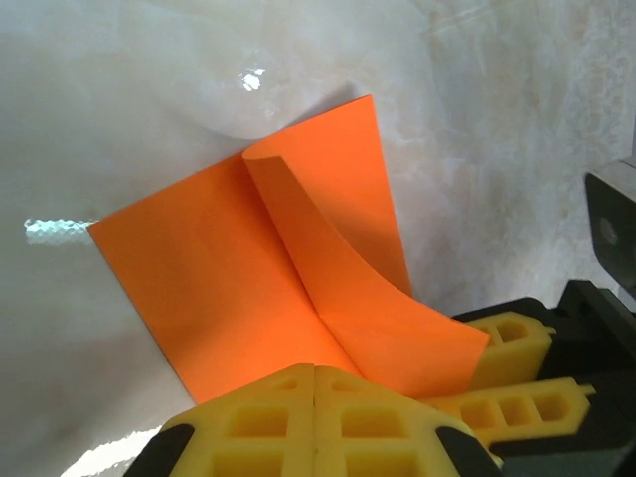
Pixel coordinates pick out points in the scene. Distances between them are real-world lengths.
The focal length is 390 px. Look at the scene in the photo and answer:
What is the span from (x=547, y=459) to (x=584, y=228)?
0.349m

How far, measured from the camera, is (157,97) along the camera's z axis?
0.091 meters

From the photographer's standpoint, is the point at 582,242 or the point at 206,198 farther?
the point at 582,242

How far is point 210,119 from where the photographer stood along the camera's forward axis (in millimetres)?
101

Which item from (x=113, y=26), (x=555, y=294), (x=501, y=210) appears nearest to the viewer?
(x=113, y=26)

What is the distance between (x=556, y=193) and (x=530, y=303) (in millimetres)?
205

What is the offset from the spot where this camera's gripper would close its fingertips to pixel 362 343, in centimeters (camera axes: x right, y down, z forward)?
(1.5, -0.2, 3.2)

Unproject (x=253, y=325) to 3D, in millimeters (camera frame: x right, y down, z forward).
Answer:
(-17, 24, 115)

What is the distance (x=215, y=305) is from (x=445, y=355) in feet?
0.236

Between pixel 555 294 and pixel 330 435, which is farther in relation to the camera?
pixel 555 294

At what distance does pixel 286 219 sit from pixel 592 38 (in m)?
0.389

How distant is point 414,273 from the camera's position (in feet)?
0.570

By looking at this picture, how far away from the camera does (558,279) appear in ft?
1.086

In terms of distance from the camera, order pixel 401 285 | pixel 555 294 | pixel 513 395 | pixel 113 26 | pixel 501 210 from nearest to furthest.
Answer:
1. pixel 113 26
2. pixel 513 395
3. pixel 401 285
4. pixel 501 210
5. pixel 555 294

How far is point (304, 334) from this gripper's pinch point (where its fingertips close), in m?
0.035

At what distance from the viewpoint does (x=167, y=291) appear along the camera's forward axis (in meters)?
0.096

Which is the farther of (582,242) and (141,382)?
(582,242)

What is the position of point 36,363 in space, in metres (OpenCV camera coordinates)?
(-0.056, 0.025, 0.079)

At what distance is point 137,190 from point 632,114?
0.635 meters

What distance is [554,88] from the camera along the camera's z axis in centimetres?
28.4

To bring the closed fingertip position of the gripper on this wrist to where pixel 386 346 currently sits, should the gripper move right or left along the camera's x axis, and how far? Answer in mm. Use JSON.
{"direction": "right", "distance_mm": 23}

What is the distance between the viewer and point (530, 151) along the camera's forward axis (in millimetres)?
260

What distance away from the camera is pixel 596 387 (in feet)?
0.370

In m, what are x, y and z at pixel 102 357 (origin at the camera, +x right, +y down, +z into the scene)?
(-0.047, 0.026, 0.088)

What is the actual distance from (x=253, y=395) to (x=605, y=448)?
0.304 feet

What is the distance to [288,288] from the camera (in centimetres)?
12.3

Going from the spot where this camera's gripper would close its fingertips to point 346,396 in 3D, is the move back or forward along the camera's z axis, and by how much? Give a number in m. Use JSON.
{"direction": "back", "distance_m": 0.019}
